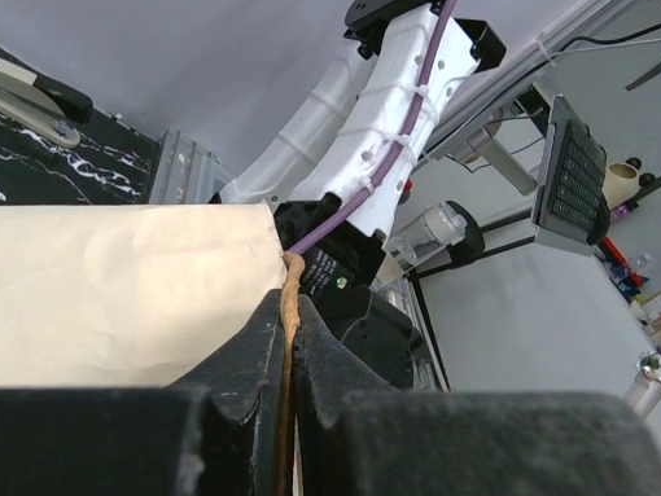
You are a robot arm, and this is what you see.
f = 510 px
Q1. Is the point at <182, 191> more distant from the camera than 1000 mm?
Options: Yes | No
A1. No

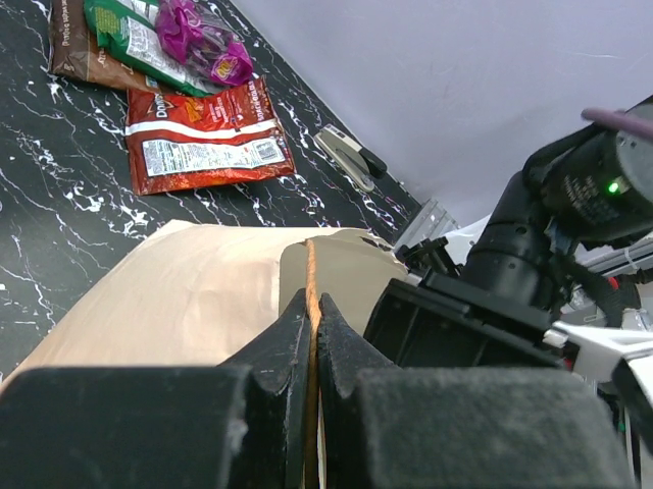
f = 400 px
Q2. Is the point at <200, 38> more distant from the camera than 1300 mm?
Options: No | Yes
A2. No

